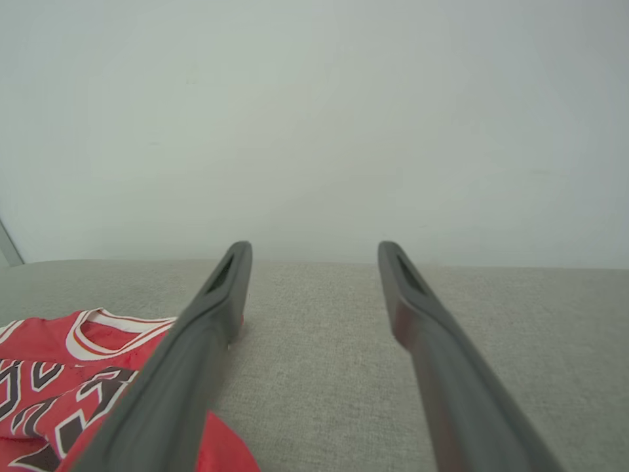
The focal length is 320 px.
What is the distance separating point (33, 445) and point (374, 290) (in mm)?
305

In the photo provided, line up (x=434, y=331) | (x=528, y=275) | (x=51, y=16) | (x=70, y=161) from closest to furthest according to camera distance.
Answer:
(x=434, y=331) → (x=528, y=275) → (x=51, y=16) → (x=70, y=161)

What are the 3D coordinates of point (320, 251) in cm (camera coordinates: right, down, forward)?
(1.1, 3.0, 61.6)

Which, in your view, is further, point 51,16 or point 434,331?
point 51,16

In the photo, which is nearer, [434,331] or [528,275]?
[434,331]

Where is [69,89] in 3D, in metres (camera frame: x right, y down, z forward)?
(-0.472, -0.283, 0.589)

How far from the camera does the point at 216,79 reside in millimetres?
526

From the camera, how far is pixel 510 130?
47.0 centimetres

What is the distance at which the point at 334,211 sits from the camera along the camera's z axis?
0.577 meters

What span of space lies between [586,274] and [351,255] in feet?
1.130

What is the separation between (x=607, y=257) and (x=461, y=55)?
405 mm

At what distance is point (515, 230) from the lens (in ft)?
1.723

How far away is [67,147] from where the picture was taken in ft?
2.107

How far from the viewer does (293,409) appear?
0.228m

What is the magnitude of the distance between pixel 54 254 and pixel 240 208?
1.826 ft

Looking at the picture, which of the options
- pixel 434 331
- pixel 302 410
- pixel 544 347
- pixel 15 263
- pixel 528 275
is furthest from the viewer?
pixel 15 263

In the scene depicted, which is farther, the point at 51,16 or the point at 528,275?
the point at 51,16

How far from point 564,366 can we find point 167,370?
292mm

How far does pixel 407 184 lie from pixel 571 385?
0.365m

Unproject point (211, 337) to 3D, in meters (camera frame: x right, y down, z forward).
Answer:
(-0.025, 0.024, 0.076)

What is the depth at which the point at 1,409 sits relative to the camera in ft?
0.689

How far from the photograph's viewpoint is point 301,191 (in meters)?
0.574

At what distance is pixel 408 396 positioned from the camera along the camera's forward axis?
0.750ft
